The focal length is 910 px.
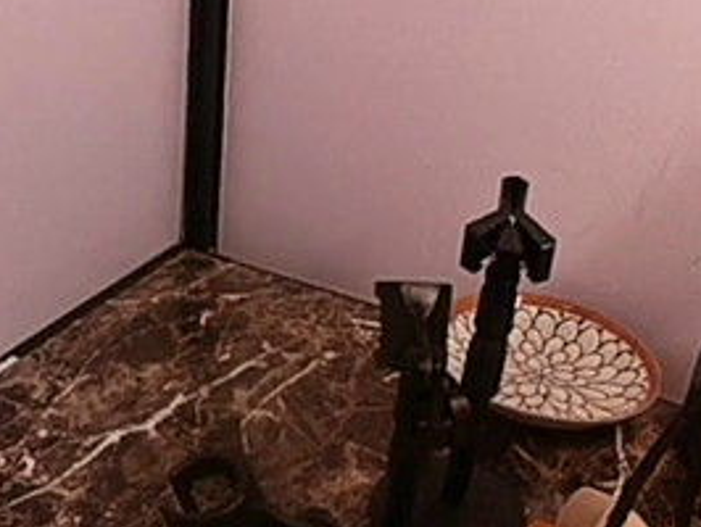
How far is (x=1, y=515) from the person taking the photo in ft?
1.826

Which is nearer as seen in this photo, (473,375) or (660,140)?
(473,375)

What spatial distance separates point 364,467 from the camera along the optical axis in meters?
0.654

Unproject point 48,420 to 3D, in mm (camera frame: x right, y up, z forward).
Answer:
(-229, -118, 655)

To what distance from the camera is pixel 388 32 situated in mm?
854

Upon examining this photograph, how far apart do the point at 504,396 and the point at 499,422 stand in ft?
0.076

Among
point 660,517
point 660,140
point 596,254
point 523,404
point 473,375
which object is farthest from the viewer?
point 596,254

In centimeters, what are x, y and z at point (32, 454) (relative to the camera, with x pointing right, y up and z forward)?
(-22.9, -13.7, 61.7)

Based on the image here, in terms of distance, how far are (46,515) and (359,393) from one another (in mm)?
280

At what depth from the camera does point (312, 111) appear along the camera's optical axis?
0.923 metres

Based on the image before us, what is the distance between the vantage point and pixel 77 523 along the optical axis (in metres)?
0.561

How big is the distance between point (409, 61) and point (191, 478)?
1.924 feet

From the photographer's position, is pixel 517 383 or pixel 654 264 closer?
pixel 517 383

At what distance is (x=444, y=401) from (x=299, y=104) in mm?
536

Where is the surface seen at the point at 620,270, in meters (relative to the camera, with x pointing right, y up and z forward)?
(0.257, -0.003, 0.839)

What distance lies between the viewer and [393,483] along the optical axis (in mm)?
468

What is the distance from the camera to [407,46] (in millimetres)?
852

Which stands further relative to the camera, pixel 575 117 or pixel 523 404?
pixel 575 117

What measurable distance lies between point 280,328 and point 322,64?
27.3 cm

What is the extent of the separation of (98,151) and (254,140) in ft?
0.648

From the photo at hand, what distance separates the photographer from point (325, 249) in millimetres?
977

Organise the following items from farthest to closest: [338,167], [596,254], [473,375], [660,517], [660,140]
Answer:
[338,167], [596,254], [660,140], [660,517], [473,375]

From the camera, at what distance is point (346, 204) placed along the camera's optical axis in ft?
3.100
